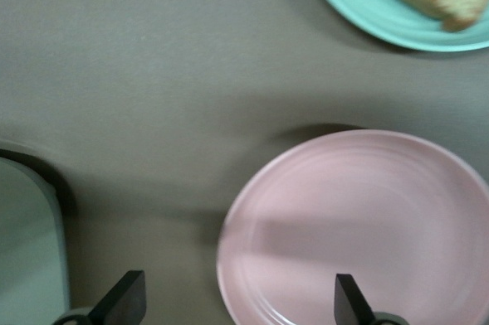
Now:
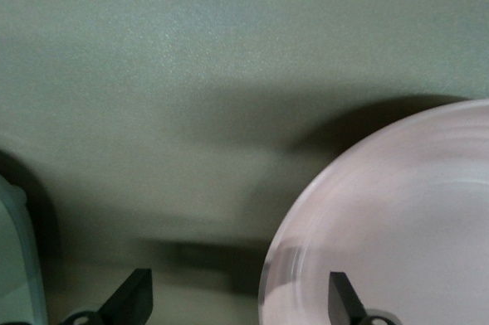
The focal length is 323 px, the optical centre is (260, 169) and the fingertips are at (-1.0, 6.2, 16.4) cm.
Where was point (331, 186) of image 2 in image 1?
[281, 171]
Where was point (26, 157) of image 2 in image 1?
[57, 163]
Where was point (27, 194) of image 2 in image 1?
[56, 188]
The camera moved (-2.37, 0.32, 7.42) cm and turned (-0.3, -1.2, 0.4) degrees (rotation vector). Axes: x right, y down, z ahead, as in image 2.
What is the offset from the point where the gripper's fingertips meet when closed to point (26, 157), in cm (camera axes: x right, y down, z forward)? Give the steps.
Match in image 1: (57, 163)
Lens distortion: small
Without the rotation = (57, 163) rotated by (0.3, 1.2, -0.4) degrees = (66, 163)
Parallax in x = 66 - 26 = 40 px
Pixels from centre = 66 - 260 = -194 px
Depth = (focal length * move right - pixels from centre * move ahead) / parallax = (323 * (-2.37) - (-194) * 7.42) / 40 = (-765.51 - (-1439.48)) / 40 = 673.97 / 40 = 16.8 cm
Right of the camera ≈ -12.3 cm
Down from the camera ≈ -0.6 cm
From the fingertips = (right, down, depth) - fingertips = (-12.3, -0.6, 16.8) - (-1.0, 6.2, 16.4) = (-11.3, -6.8, 0.4) cm
Between the fingers? no
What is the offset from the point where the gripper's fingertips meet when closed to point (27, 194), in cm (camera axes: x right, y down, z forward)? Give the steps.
Match in image 1: (56, 188)
Lens distortion: small
Without the rotation = (56, 188) rotated by (0.3, 1.2, -0.4) degrees = (66, 187)
Parallax in x = 66 - 27 = 39 px
Pixels from centre = 66 - 260 = -194 px
Depth = (focal length * move right - pixels from centre * move ahead) / parallax = (323 * (-2.37) - (-194) * 7.42) / 39 = (-765.51 - (-1439.48)) / 39 = 673.97 / 39 = 17.3 cm
Right of the camera = (x - centre x) * depth / focal length = (27 - 260) * 17.3 / 323 = -12.5 cm
Down from the camera = (y - centre y) * depth / focal length = (194 - 169) * 17.3 / 323 = 1.3 cm
From the fingertips = (right, down, depth) - fingertips = (-12.5, 1.3, 17.3) - (-1.0, 6.2, 16.4) = (-11.5, -4.9, 0.9) cm
Between the fingers? no
